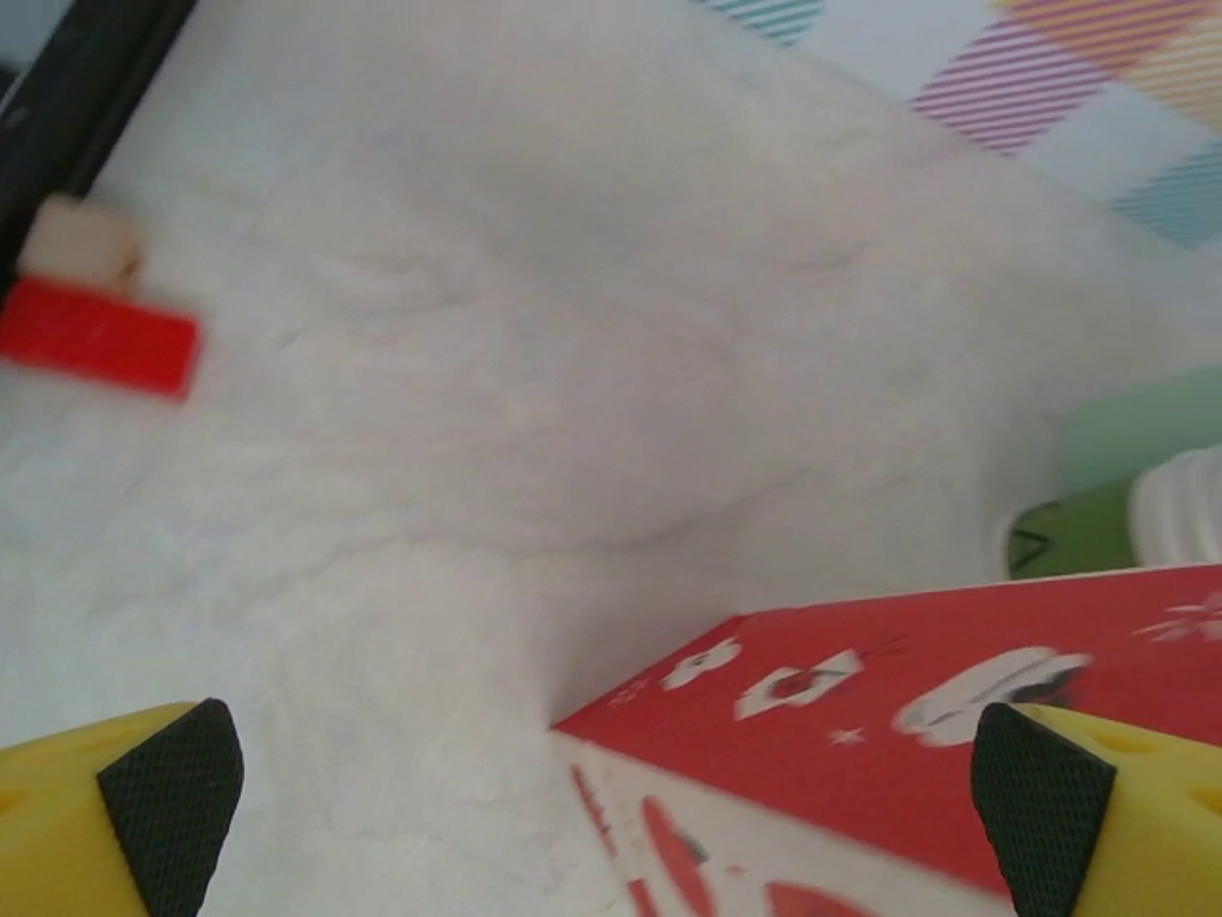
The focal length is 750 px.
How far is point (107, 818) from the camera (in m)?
0.071
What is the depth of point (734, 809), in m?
0.177
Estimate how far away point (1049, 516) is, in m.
0.392
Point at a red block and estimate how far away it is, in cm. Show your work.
Location: (65, 329)
Opposite edges: (89, 378), (108, 296)
Apparent size = √((108 − 89)² + (378 − 296)²) = 84 px
Actual size ≈ 3.2 cm
Distance from the camera = focal length × actual size / apparent size = 750 × 3.2 / 84 = 28.6 cm
